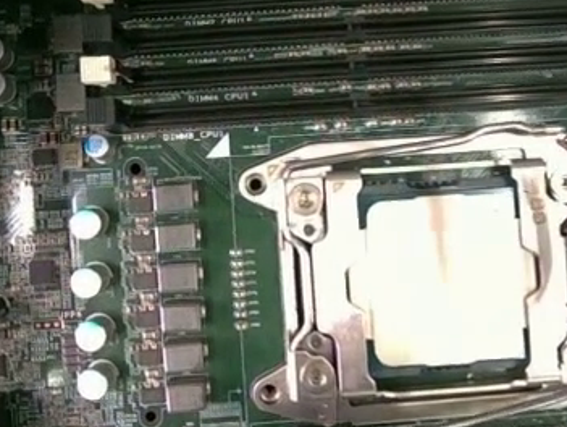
What distance separates the spot at pixel x=541, y=426 from the spot at pixel x=553, y=28?
A: 107 mm
B: 220 mm
C: 455 mm
=> A: 107 mm
Is distance camera to the spot at pixel x=541, y=426 smaller than 200 mm?
A: Yes
B: No
=> A: Yes
distance camera the spot at pixel x=398, y=136
A: 171 mm
B: 86 mm
=> A: 171 mm
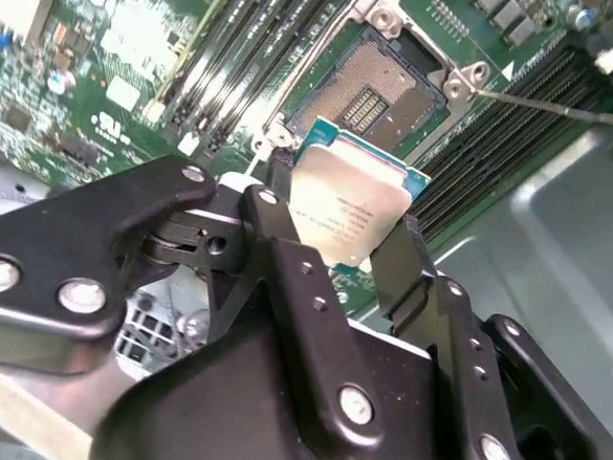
What distance separates the spot at pixel x=495, y=49 from the spot at pixel x=471, y=230?
A: 28 mm
B: 95 mm
C: 63 mm
D: 42 mm
=> B: 95 mm
Is distance camera to the spot at pixel x=241, y=200 smaller than 200 mm?
A: No
B: Yes
=> B: Yes
distance camera the spot at pixel x=132, y=280
A: 136 mm
B: 268 mm
C: 191 mm
D: 97 mm
=> D: 97 mm
